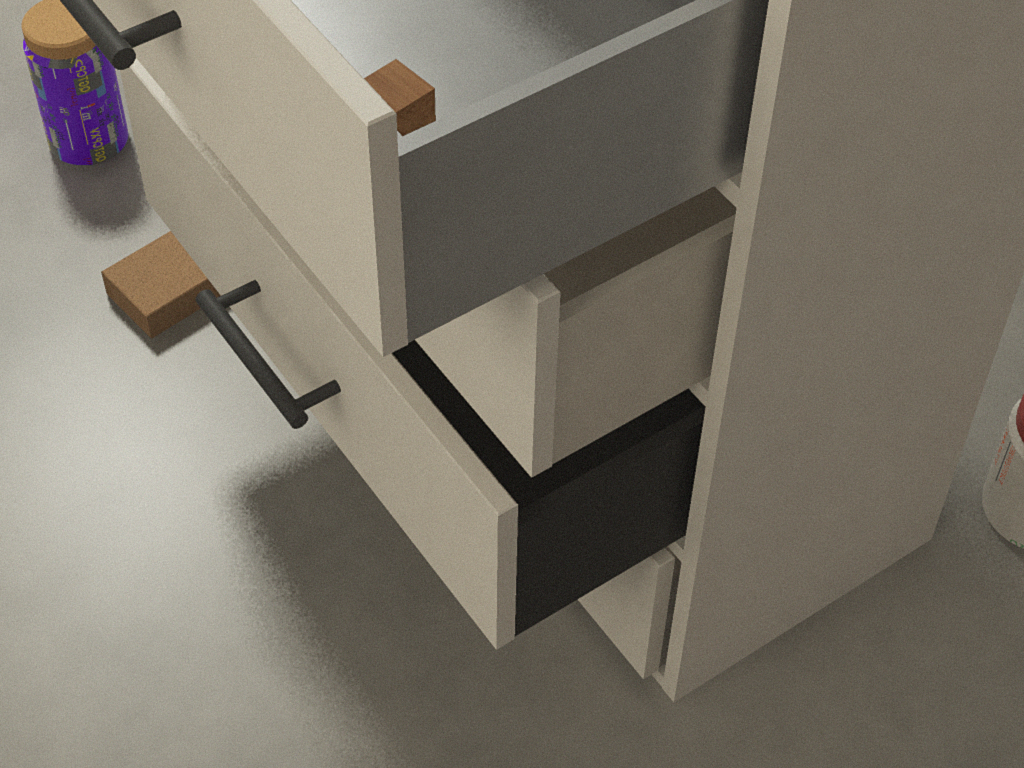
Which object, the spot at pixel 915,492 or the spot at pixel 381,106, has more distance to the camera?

spot at pixel 915,492

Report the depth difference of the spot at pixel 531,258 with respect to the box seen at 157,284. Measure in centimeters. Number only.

-56.8

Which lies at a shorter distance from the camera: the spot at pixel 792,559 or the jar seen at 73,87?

spot at pixel 792,559

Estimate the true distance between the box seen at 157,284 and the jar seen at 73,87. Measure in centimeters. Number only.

16.9

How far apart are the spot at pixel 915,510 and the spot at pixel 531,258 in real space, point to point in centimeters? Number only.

50.3

